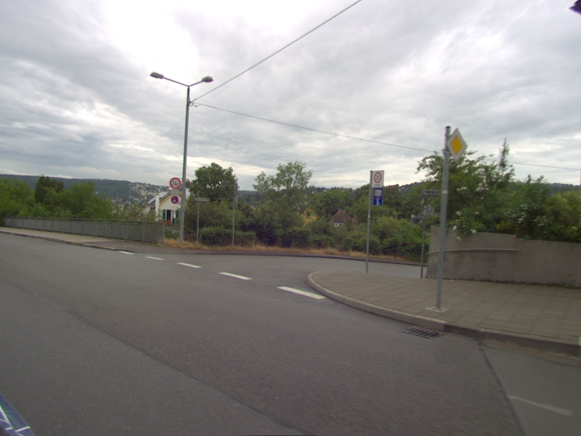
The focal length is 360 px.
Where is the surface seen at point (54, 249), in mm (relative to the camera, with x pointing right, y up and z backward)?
(-11854, -1536, -17846)

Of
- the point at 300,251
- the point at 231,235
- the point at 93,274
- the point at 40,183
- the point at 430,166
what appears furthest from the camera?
the point at 40,183

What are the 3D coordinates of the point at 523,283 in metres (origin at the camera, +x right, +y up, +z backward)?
(5.41, -1.47, -8.59)

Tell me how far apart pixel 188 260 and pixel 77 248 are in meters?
8.16

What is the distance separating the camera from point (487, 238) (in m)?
9.23

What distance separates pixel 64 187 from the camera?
50.5 meters

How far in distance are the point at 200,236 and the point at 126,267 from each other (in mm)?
8306

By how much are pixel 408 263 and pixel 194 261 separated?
50.7ft

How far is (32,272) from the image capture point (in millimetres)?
10234

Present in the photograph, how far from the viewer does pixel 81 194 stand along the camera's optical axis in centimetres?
4649

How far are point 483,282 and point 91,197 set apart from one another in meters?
48.7

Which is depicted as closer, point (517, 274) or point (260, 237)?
point (517, 274)

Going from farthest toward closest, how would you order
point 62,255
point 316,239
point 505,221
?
point 316,239 > point 62,255 > point 505,221

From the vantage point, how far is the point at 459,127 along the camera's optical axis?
6031 millimetres

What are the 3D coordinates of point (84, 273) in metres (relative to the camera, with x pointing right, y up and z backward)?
(-5.92, -1.53, -10.24)

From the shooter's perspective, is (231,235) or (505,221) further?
(231,235)

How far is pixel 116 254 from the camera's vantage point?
1622cm

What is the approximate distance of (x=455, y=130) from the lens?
19.7 feet

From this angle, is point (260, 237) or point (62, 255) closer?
point (62, 255)

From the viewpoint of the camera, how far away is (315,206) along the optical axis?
5229 centimetres

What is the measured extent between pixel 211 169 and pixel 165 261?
31.7 metres

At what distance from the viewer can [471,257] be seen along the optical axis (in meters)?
9.57

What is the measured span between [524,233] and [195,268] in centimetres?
944
